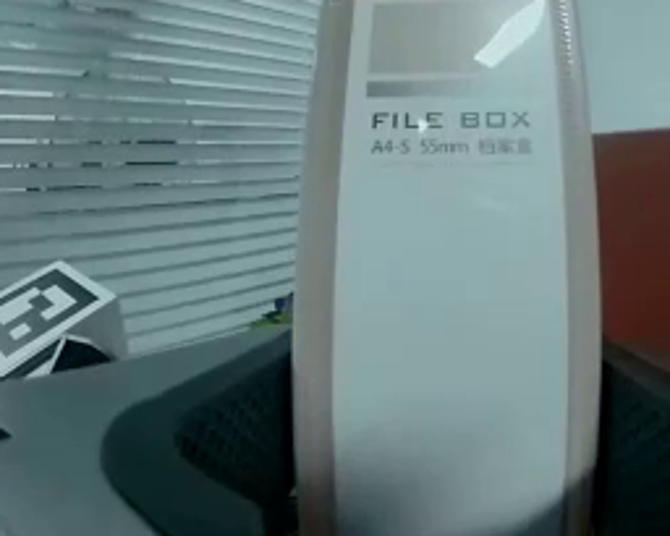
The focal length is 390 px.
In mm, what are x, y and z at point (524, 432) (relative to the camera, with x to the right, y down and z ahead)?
(33, 32, 70)

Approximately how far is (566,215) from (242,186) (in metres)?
0.49

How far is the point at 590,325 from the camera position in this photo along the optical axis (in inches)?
2.52

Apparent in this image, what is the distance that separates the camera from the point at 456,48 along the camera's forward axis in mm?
65

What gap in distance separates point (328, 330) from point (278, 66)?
0.52 meters

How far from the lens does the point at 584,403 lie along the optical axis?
6.6 centimetres

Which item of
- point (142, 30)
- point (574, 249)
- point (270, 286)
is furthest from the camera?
point (270, 286)

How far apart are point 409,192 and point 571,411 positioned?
0.169ft

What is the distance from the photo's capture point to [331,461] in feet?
0.27

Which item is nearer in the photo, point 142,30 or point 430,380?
point 430,380

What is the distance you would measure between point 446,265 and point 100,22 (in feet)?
1.55

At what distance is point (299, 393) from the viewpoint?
82mm

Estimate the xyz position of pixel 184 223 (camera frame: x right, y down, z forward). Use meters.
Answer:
(-0.178, -0.046, 0.481)

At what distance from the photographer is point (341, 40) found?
0.235 feet

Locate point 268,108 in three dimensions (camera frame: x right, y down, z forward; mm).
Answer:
(-97, -206, 512)

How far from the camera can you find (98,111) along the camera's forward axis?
0.39 metres

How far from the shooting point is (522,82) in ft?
0.20

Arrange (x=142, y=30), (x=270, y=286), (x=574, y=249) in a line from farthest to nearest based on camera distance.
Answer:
(x=270, y=286) > (x=142, y=30) > (x=574, y=249)

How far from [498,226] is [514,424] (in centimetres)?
3.7

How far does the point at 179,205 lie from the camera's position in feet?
1.55

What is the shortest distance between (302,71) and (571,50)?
0.53m

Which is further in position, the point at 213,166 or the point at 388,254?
the point at 213,166

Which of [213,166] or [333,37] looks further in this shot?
[213,166]
